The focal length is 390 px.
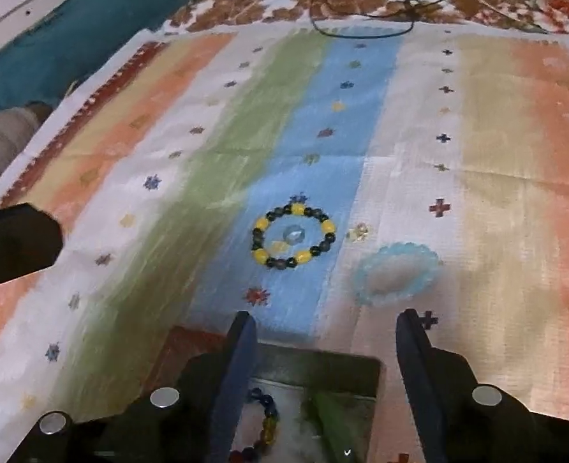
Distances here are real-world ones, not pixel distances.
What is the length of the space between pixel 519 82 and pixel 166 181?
0.50 m

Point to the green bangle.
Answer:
(334, 435)

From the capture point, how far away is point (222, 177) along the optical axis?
444 mm

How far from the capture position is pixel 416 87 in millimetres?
489

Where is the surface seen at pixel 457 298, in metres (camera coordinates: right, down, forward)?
(0.134, 0.053, 0.283)

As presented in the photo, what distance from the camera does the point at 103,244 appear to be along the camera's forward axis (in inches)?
16.17

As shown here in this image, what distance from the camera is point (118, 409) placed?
276 millimetres

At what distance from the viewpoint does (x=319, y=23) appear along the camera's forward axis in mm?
706

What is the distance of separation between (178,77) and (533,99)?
0.59 metres

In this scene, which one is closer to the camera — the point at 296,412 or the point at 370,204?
the point at 296,412

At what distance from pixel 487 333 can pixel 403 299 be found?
0.236 feet

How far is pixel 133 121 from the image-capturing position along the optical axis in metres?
0.59

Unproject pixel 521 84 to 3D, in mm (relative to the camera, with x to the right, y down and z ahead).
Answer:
(332, -212, 456)

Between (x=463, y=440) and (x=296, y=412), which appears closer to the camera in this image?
(x=463, y=440)

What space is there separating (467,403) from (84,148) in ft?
2.13

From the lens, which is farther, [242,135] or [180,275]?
[242,135]

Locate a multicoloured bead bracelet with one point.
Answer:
(264,435)

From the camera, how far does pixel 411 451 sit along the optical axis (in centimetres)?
21.6

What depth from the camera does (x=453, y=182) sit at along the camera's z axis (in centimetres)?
36.1
